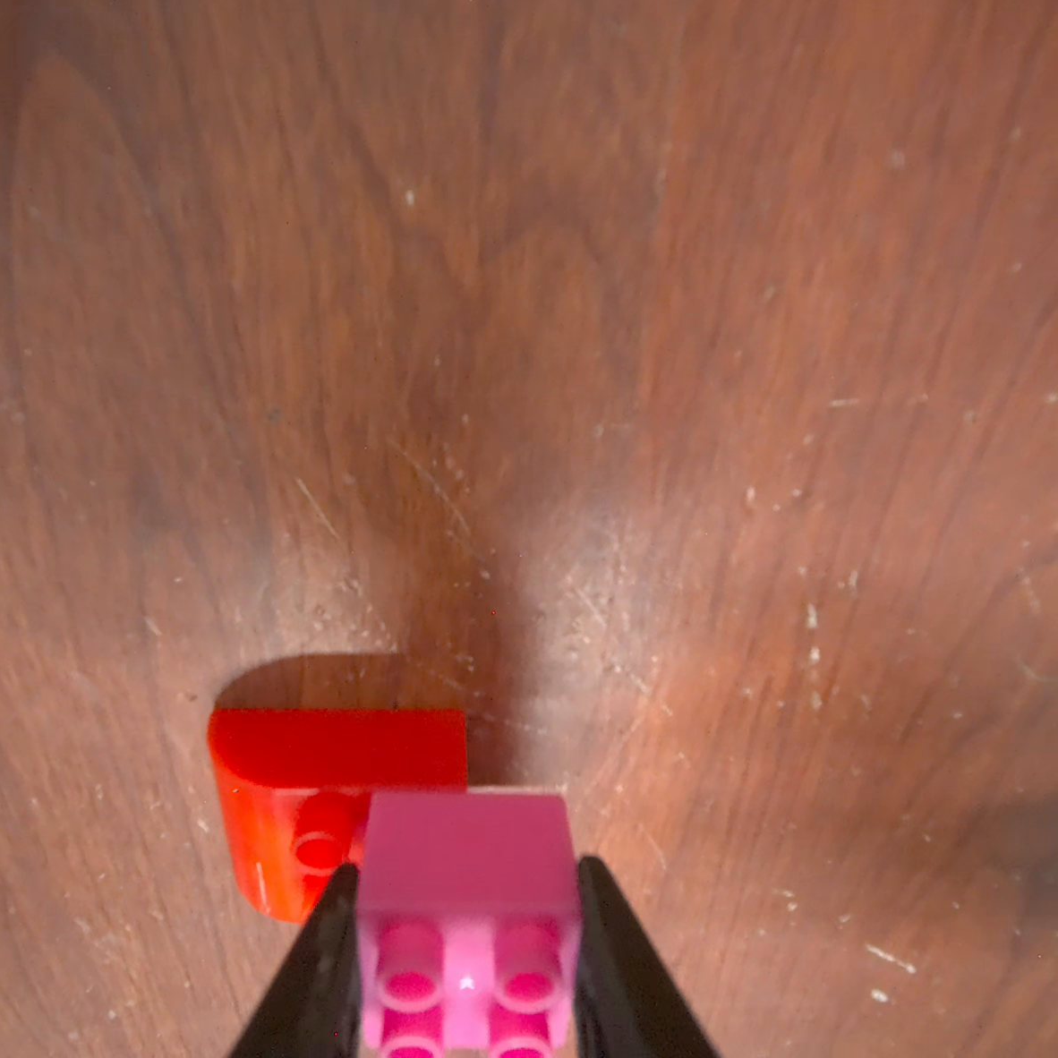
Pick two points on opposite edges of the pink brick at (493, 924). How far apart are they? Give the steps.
Actual span ≈ 2.9 cm
Endpoints: (358, 924), (579, 924)
Span in the image = 579 − 358 = 221 px
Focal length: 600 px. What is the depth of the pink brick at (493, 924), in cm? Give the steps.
Distance = focal length × actual span / span in the image = 600 × 2.9 / 221 = 7.9 cm
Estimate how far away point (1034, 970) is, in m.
0.158
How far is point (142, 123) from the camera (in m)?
0.079
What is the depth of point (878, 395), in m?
0.096
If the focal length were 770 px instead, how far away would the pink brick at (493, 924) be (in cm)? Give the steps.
Distance = focal length × actual span / span in the image = 770 × 2.9 / 221 = 10.1 cm
